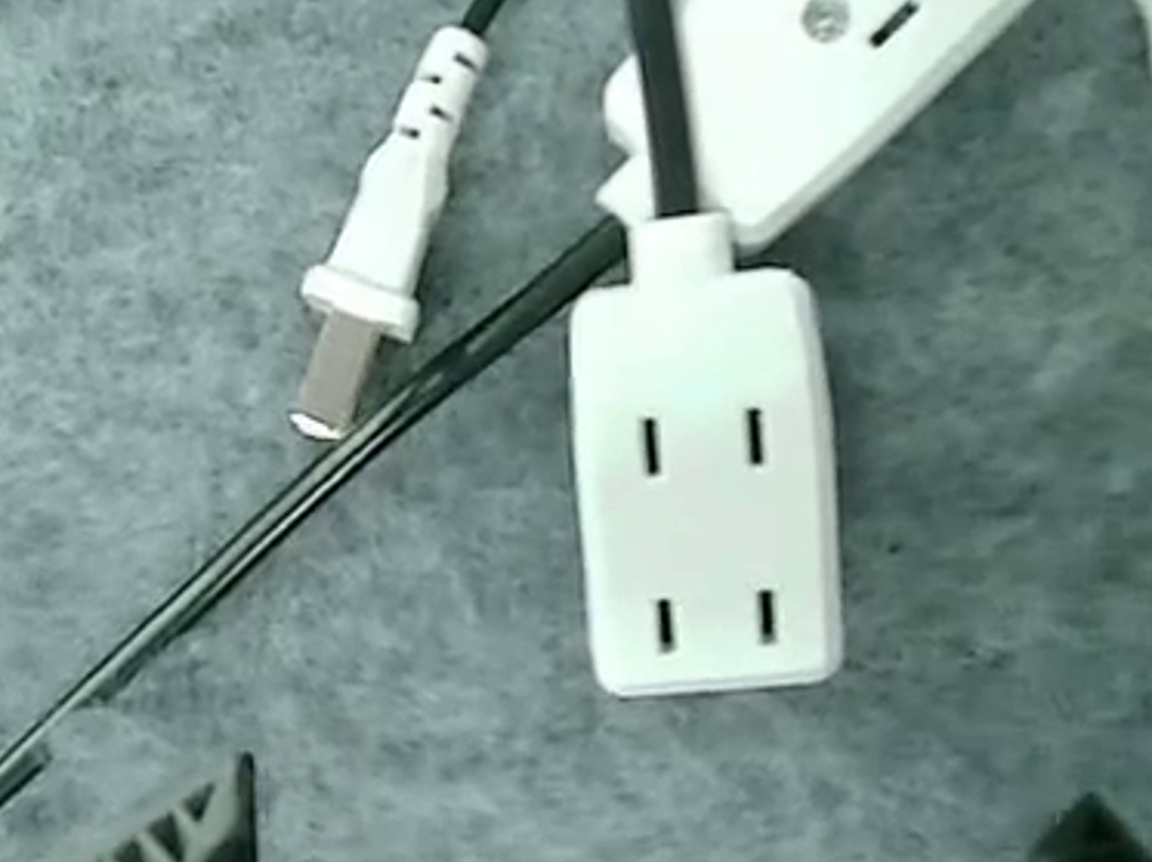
Grasp planning: width of the white outlet block? Report lengths in inches. Round it. Leave out the unit.
1
Give the depth of the white outlet block relative to the camera. Report lengths in inches. Round it. Leave out the unit.
6
What is the depth value of the loose white two-prong plug? Report lengths in inches. Round it. Leave out the unit.
7
